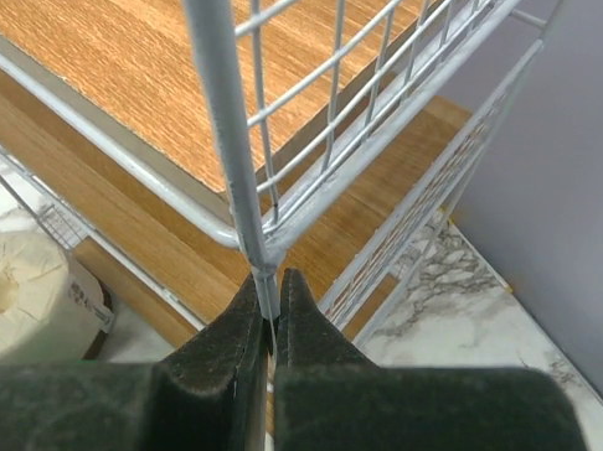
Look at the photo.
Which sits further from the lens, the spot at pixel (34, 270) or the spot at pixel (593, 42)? the spot at pixel (34, 270)
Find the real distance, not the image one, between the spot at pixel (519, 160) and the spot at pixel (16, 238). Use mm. about 439 millimetres
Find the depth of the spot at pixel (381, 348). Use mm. about 475 millimetres
